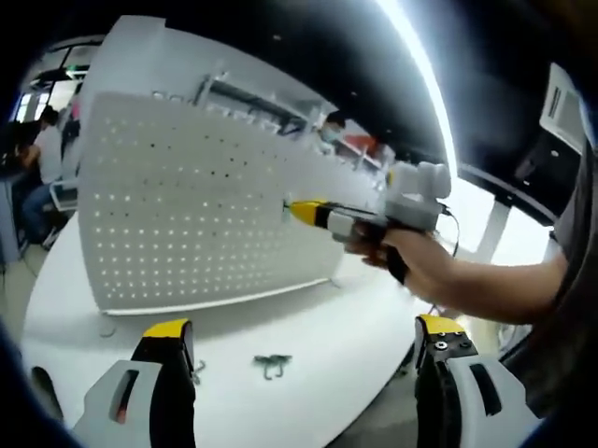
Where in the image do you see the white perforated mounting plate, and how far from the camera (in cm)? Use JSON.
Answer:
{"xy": [196, 205], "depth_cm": 28.2}

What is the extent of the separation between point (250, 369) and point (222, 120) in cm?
40.7

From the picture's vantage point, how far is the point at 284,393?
24.5 cm

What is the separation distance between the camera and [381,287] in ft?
2.514

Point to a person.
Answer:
[39, 159]

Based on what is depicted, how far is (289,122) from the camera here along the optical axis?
9.756ft

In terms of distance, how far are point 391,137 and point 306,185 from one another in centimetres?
484.2

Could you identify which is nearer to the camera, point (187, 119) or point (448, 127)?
point (187, 119)

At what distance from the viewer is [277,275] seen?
494 mm

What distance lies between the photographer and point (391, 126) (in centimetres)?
366.4

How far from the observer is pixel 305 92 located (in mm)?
2768

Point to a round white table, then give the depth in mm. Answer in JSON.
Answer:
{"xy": [308, 317], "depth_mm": 464}

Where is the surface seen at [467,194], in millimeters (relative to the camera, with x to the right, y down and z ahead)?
(4302, -871, 3766)

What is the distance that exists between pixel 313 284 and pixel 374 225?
0.471 meters

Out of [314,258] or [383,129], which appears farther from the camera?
[383,129]

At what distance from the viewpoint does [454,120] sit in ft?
7.646

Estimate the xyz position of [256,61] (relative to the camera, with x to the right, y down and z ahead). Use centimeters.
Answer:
(-65.7, -242.0, 206.1)

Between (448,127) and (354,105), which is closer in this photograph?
(448,127)

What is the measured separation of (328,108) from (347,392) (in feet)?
12.487

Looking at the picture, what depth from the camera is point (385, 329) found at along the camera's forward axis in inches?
19.54
